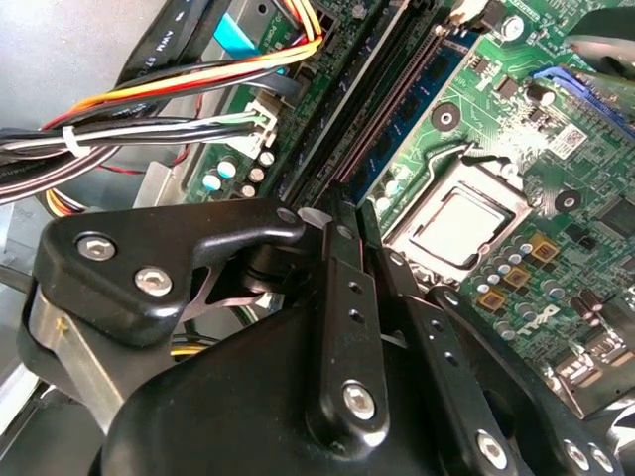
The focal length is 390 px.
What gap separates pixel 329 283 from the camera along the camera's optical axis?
0.10 m

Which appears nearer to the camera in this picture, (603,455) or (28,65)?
(603,455)

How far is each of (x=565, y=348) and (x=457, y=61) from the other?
0.19 m

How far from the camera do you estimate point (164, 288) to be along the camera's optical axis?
0.241ft

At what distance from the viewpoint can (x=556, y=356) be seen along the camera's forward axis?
238 millimetres

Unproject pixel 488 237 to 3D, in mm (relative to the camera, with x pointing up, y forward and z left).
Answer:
(-1, 188, -83)

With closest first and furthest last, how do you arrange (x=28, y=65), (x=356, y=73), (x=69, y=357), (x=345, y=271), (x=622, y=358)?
(x=69, y=357), (x=345, y=271), (x=356, y=73), (x=28, y=65), (x=622, y=358)

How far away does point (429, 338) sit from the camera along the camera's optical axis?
0.297ft

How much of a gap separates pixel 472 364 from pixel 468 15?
111mm

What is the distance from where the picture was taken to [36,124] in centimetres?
18.4

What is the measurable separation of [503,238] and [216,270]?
14.4cm

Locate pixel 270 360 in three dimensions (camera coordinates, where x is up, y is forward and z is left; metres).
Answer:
(-0.024, 0.075, 0.009)

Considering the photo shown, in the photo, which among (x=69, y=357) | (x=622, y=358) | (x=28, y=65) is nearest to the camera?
(x=69, y=357)

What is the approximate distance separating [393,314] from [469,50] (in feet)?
0.31

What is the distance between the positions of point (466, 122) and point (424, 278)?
80mm

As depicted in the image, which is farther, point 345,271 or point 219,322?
point 219,322

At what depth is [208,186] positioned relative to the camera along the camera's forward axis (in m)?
0.17

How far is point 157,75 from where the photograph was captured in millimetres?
108

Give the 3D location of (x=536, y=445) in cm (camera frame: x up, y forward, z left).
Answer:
(-4.4, 8.1, -4.6)

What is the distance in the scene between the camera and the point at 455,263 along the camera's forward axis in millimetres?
196

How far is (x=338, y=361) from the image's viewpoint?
73 millimetres

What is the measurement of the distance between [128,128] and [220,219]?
0.04m

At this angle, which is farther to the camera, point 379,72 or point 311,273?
point 379,72
